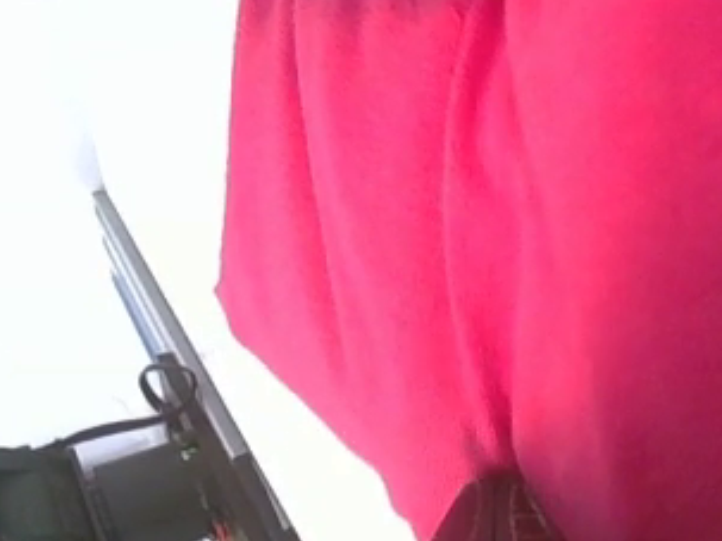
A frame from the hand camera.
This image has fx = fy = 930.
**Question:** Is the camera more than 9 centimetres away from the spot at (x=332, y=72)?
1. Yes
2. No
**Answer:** 1

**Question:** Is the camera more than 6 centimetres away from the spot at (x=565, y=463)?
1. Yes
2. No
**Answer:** 1

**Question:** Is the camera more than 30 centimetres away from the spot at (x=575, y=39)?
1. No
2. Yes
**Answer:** 1

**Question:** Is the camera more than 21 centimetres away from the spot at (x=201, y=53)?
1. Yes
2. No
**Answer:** 1

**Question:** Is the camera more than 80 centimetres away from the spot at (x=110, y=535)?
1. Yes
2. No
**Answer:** 2

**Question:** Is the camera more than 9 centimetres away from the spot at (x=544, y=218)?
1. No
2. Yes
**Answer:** 2

